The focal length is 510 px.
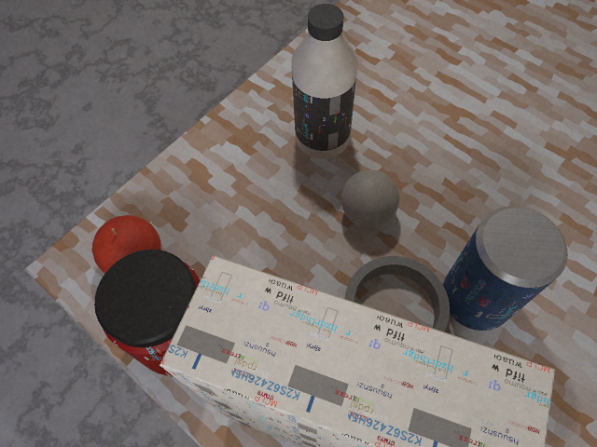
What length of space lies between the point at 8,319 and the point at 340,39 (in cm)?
127.5

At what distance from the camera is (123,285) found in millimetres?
376

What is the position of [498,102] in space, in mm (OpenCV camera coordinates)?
(230, -139, 582)

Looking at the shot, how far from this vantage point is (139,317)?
365 mm

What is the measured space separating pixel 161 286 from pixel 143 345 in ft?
0.142

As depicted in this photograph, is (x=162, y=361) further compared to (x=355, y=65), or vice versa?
(x=355, y=65)

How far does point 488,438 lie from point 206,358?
0.131m

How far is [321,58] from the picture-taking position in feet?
1.439

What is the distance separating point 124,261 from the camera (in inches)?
15.16

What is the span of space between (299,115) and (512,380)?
0.343 m

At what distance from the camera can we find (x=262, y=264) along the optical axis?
1.635ft

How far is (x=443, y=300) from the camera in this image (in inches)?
17.77

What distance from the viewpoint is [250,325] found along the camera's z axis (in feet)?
0.810

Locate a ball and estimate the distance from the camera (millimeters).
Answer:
(369,198), 468 millimeters

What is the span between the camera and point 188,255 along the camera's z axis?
1.656 feet

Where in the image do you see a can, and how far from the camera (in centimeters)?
(504, 266), 36.0 centimeters

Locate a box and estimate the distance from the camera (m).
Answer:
(348, 370), 0.236 m

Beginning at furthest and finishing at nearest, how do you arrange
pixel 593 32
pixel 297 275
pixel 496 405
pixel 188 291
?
pixel 593 32 → pixel 297 275 → pixel 188 291 → pixel 496 405

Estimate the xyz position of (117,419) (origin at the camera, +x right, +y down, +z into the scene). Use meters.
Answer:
(-0.435, 0.470, 1.221)

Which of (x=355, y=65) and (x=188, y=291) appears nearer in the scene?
(x=188, y=291)

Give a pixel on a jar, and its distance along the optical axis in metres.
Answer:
(145, 304), 0.369 metres
